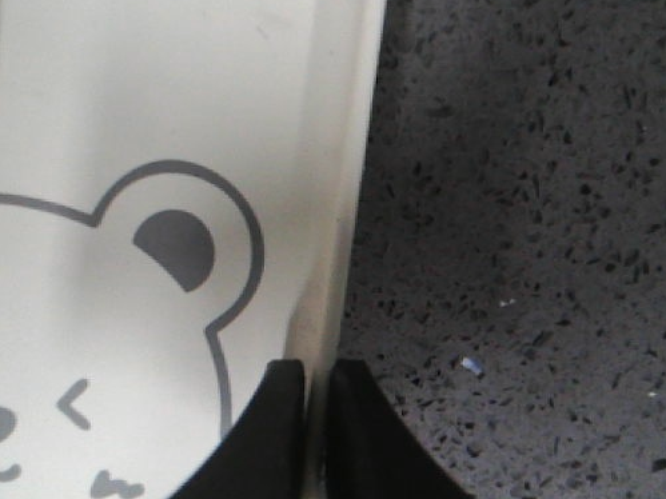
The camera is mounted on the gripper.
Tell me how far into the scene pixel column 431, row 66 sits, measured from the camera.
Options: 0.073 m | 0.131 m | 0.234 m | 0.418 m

0.131 m

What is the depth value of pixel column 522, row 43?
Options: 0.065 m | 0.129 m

0.129 m

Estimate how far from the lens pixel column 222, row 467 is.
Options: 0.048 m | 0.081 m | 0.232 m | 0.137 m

0.081 m

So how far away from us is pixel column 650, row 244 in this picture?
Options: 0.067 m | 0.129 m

0.129 m

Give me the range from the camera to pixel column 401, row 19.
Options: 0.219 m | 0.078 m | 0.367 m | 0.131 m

0.131 m

